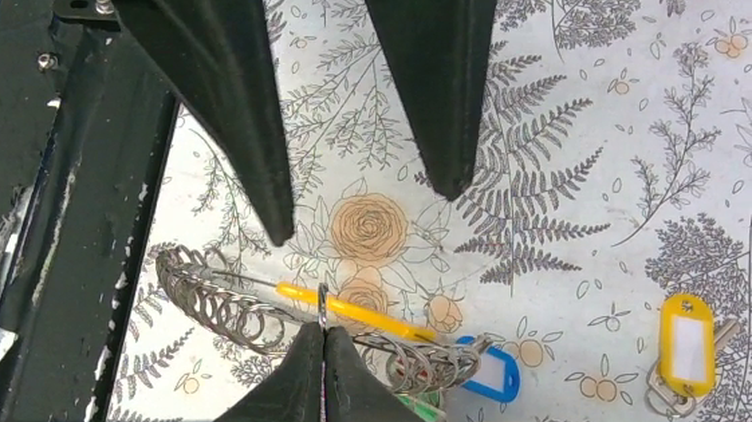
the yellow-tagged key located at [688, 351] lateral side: right
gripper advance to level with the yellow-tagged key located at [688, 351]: 43 mm
